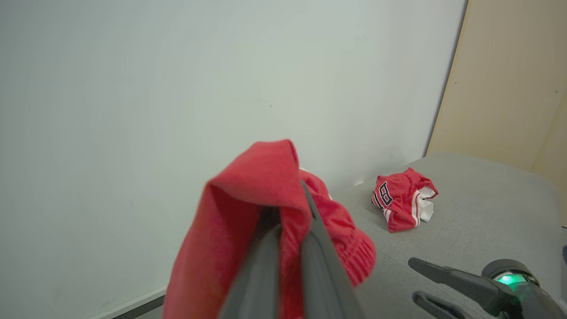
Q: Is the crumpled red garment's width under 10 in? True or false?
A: True
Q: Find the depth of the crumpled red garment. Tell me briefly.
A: Maybe 21.2 in.
